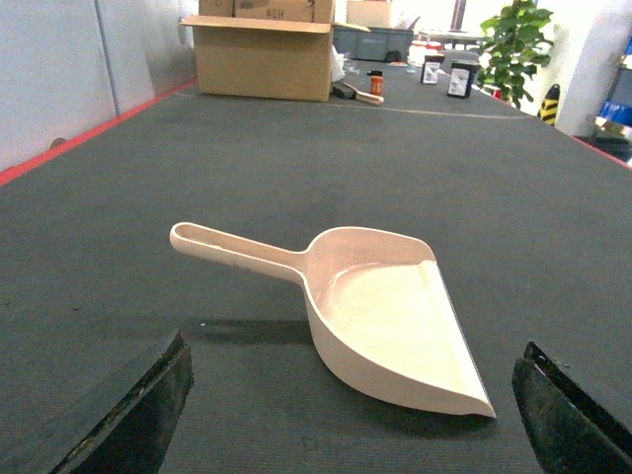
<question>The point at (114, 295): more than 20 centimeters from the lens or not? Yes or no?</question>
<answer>yes</answer>
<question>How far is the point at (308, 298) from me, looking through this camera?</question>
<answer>33.5 centimeters</answer>
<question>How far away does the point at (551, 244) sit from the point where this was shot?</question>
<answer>59.6 centimeters</answer>
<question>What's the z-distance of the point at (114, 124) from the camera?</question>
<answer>100.2 centimeters</answer>
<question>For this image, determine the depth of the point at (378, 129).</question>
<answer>110.6 centimeters</answer>
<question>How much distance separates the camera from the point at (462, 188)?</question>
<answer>77.6 centimeters</answer>
